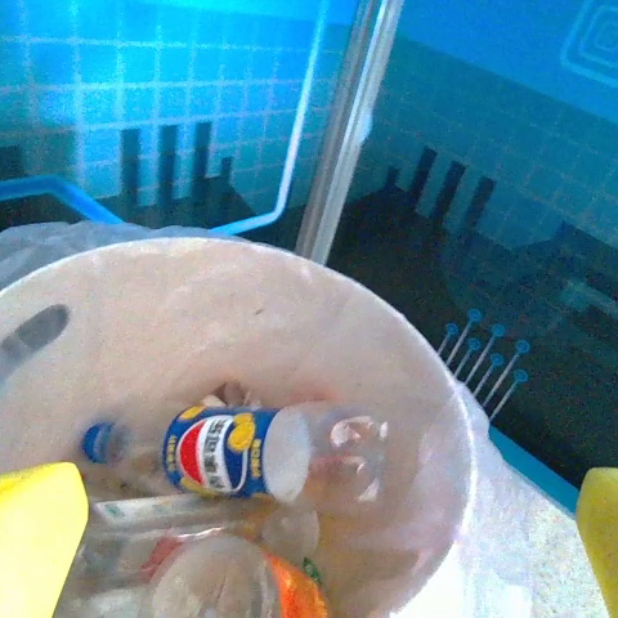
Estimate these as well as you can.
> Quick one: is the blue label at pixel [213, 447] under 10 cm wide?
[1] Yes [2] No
[1]
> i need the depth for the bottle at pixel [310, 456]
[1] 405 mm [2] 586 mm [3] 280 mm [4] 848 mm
[3]
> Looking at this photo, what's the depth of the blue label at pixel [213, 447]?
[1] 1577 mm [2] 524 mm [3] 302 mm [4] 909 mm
[3]
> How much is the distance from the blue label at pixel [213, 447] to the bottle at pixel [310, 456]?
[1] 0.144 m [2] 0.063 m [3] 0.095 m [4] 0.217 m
[2]
